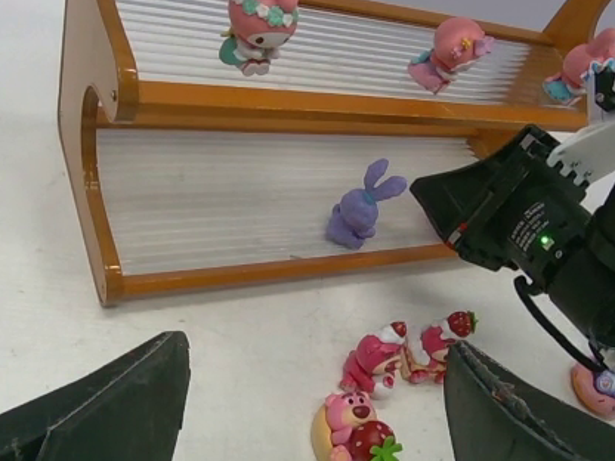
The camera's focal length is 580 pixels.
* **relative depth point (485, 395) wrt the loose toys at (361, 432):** -275 mm.
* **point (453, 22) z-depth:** 443 mm.
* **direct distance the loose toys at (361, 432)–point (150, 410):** 288 mm.
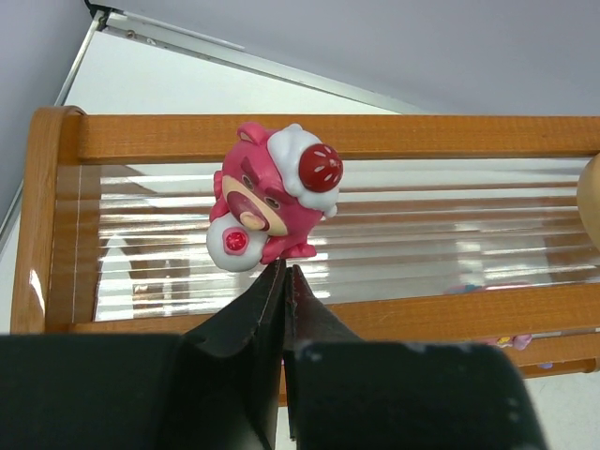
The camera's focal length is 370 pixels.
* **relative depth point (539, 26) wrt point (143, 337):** 342 mm.
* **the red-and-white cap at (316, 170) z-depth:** 118 mm.
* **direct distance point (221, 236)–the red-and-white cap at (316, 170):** 43 mm.
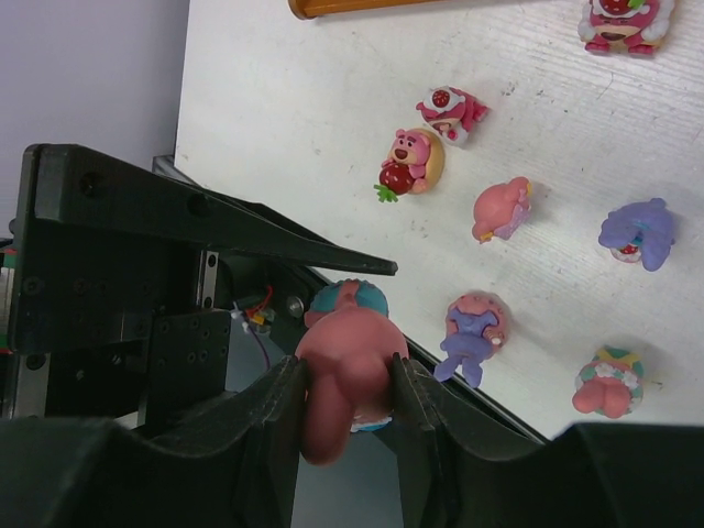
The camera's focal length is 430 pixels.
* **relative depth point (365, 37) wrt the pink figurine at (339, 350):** 278 mm.
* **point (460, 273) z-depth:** 425 mm.
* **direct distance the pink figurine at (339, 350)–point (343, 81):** 377 mm.
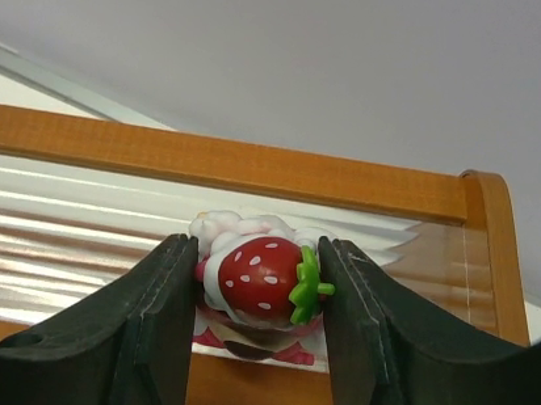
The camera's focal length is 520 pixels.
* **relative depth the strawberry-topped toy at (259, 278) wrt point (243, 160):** -88 mm.
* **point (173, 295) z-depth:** 104 mm.
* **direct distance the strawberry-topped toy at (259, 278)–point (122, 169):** 107 mm.
